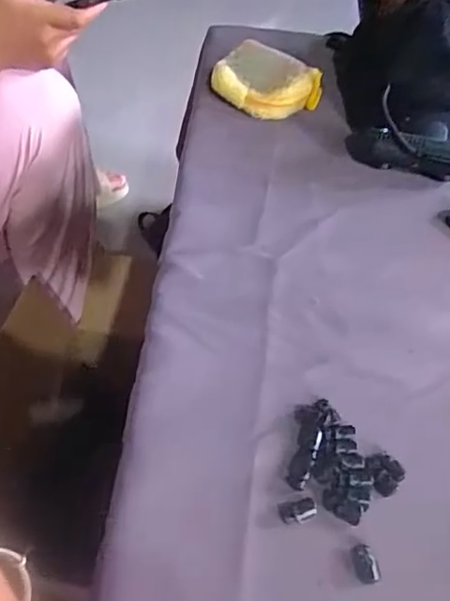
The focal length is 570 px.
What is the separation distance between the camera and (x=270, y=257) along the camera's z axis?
48.4 centimetres

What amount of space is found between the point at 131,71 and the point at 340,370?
1497 millimetres

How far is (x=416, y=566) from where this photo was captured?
1.071 ft

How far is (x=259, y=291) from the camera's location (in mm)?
465

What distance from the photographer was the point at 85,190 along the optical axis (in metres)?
0.833

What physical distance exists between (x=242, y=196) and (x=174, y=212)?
6.6 cm

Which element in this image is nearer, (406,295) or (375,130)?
(406,295)

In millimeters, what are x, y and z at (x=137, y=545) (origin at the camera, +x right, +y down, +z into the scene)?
(-51, 141, 328)

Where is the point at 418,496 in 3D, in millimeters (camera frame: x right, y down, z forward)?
(120, 121, 355)

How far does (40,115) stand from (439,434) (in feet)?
1.777

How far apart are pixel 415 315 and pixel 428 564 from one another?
0.189 metres

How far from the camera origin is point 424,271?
18.98 inches

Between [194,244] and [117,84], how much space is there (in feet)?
4.195

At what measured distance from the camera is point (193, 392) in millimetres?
399

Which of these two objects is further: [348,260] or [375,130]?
[375,130]

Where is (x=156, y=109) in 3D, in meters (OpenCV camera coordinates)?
(-0.187, -0.517, 1.564)

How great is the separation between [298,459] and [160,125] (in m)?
1.302

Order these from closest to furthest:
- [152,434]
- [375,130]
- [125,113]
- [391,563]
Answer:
1. [391,563]
2. [152,434]
3. [375,130]
4. [125,113]

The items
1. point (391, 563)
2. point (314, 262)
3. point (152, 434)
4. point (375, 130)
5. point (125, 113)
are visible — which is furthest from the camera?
point (125, 113)

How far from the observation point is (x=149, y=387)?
39.9cm

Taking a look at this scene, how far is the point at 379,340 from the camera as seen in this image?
0.432 m

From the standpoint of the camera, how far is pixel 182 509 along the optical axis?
0.339m

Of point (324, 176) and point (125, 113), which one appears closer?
point (324, 176)
